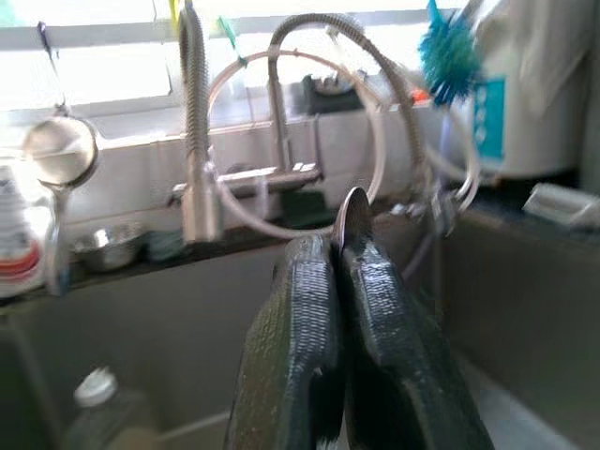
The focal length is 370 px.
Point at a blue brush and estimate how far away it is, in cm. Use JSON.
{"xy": [451, 60], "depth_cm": 37.1}
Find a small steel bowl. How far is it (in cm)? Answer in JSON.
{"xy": [109, 248], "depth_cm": 40.2}
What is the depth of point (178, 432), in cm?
46.4
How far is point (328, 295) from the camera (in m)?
0.067
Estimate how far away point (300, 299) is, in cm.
6.5
